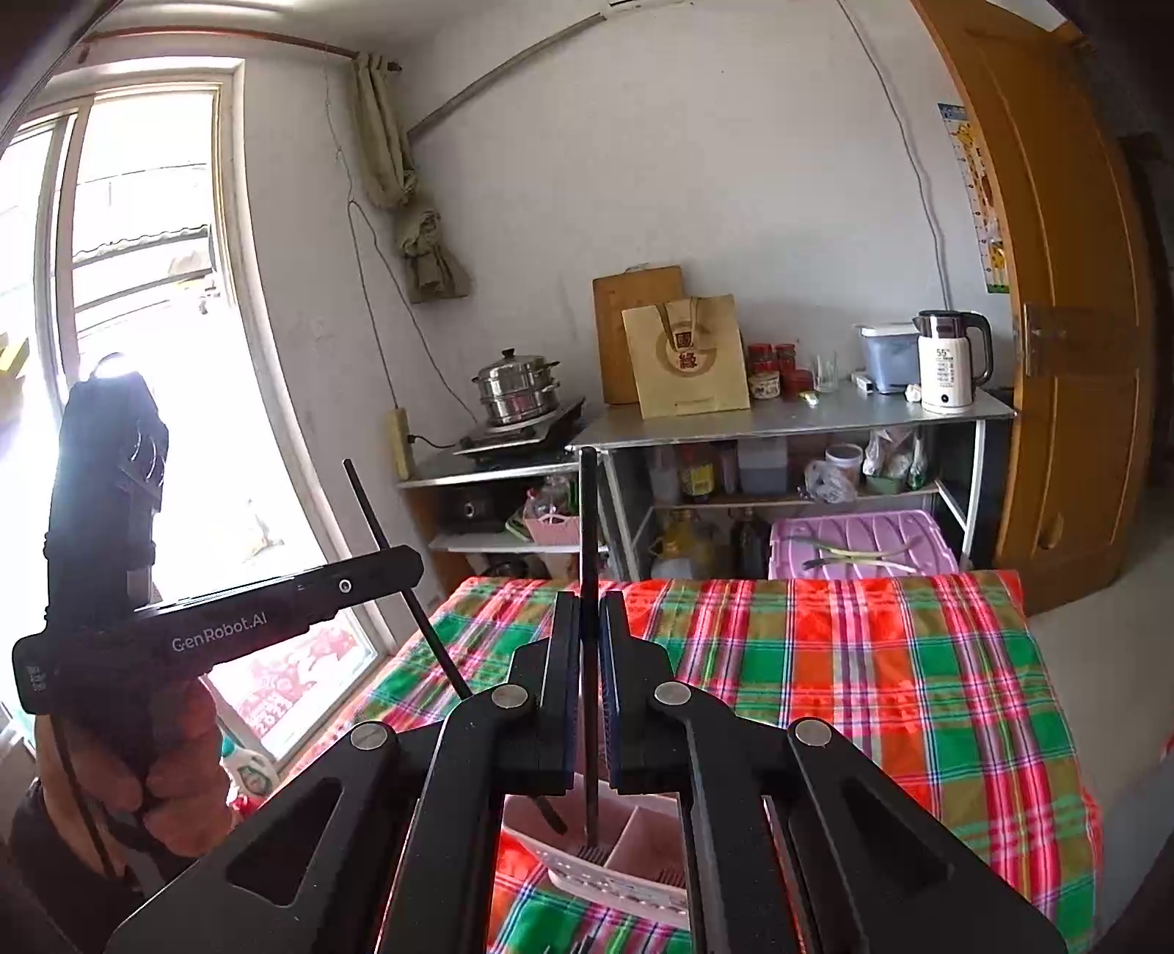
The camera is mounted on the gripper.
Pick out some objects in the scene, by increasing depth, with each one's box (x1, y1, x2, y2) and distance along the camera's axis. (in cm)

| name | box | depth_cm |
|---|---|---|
| white electric kettle | [913, 310, 993, 415] | 76.6 |
| gray plastic container | [858, 321, 920, 394] | 98.2 |
| purple plastic storage box | [770, 509, 959, 580] | 102.8 |
| brown paper bag | [623, 296, 750, 419] | 116.2 |
| clear drinking glass | [813, 352, 839, 393] | 119.1 |
| glass jar | [774, 343, 797, 372] | 126.7 |
| pink plastic basket | [523, 514, 580, 546] | 131.2 |
| gray plastic container | [737, 436, 789, 497] | 133.8 |
| wooden cutting board | [593, 266, 685, 405] | 139.1 |
| glass jar | [677, 445, 715, 503] | 141.9 |

